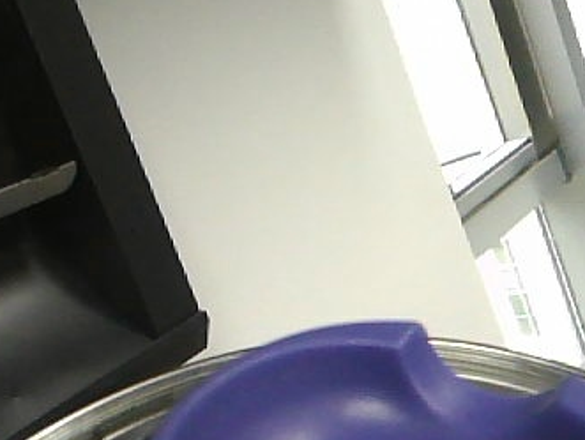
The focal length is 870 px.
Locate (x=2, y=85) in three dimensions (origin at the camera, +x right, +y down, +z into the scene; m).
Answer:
(-0.141, -0.065, 0.455)

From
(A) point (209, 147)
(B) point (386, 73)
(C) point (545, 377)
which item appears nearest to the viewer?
(C) point (545, 377)

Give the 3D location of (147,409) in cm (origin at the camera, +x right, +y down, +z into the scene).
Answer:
(-3.0, 3.9, 18.4)

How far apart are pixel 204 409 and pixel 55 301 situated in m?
0.388

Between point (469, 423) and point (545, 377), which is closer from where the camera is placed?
point (469, 423)

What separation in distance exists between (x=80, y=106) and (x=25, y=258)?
0.296 ft

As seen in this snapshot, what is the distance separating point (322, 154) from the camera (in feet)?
2.247

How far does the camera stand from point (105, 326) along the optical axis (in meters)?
0.482

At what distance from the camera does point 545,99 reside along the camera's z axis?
1.671 metres

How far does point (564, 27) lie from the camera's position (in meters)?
1.606

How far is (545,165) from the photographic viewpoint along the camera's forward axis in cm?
167.3

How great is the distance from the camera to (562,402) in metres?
0.106

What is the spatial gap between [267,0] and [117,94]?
0.544 ft

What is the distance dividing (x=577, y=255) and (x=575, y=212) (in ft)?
0.318

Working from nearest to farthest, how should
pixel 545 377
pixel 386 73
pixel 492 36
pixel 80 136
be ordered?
pixel 545 377 < pixel 80 136 < pixel 386 73 < pixel 492 36

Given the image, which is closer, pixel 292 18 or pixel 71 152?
pixel 71 152

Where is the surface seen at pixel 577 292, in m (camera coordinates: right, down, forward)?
(0.608, 0.155, 1.806)

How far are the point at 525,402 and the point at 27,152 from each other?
38.8cm

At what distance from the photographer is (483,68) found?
165.0 cm

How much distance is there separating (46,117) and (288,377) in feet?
1.191

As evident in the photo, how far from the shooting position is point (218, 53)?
0.617 metres

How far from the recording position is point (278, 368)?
117mm

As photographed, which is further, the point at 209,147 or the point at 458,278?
the point at 458,278
